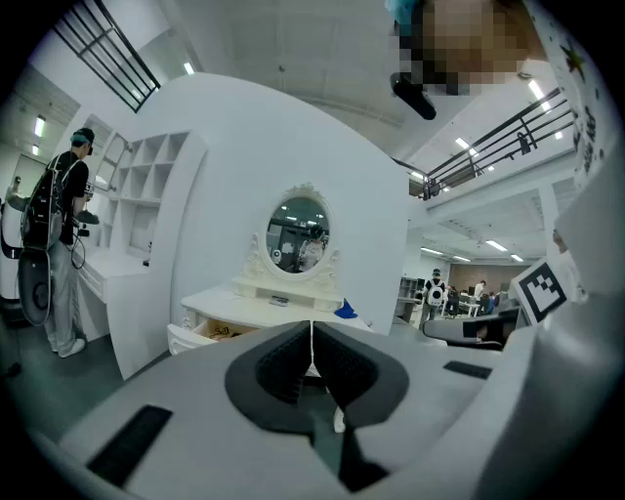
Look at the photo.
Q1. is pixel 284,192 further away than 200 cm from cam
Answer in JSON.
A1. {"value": false}

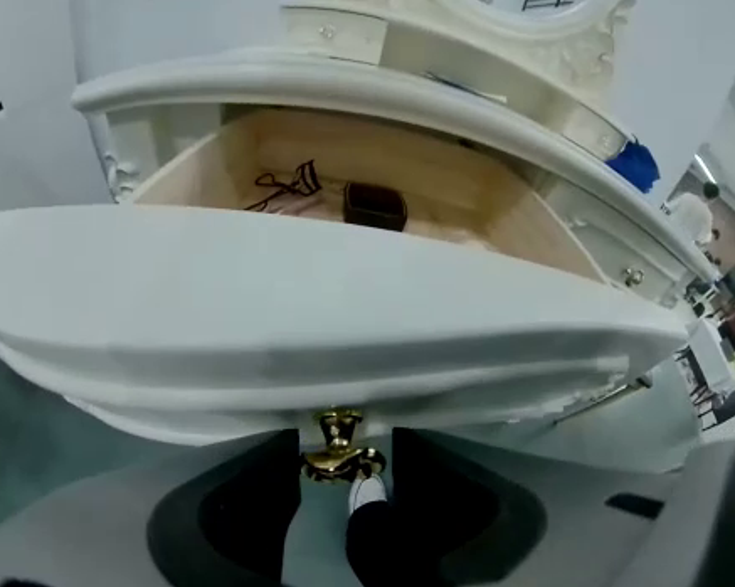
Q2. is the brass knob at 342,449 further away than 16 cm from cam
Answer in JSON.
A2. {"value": false}

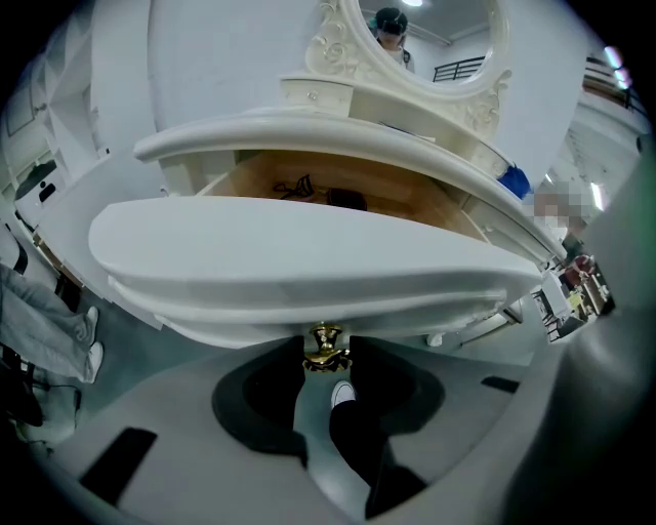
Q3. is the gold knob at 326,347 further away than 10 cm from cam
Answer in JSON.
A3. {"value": false}

